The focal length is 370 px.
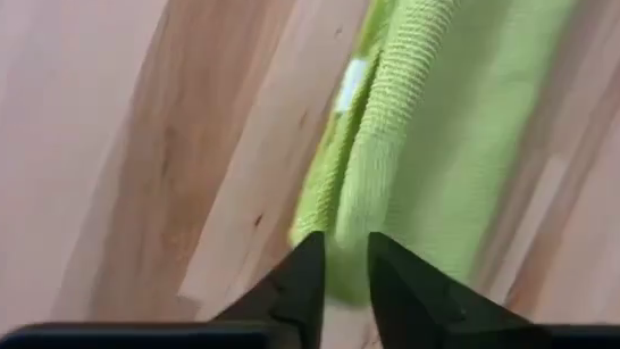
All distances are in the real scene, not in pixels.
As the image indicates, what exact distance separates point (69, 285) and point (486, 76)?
189 millimetres

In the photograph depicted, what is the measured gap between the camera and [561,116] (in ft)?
0.512

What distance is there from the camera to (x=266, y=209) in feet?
0.502

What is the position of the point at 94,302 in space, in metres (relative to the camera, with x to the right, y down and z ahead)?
(-0.090, 0.054, 0.153)

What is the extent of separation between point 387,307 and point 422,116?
8.2cm

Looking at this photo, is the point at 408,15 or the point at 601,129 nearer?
the point at 408,15

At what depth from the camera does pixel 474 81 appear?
0.142 meters

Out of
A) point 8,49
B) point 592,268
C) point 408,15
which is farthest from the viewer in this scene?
point 592,268

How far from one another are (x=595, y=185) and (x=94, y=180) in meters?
0.214

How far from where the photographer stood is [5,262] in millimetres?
149

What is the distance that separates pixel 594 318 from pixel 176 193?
0.650 feet

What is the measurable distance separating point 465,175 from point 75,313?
17.0 centimetres

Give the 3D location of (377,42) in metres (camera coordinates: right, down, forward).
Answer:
(0.024, -0.047, 0.132)

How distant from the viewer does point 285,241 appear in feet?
0.508

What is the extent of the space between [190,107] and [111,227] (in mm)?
59

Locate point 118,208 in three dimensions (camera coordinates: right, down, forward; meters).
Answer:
(-0.077, 0.014, 0.150)

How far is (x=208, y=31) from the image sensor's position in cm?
14.5

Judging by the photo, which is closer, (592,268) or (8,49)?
(8,49)

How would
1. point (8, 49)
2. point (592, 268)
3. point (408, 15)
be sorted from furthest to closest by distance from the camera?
1. point (592, 268)
2. point (8, 49)
3. point (408, 15)

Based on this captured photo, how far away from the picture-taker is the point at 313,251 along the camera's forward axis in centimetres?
8.7

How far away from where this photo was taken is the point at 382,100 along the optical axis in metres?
0.118

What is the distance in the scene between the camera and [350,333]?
0.160 metres

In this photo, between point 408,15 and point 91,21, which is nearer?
point 408,15
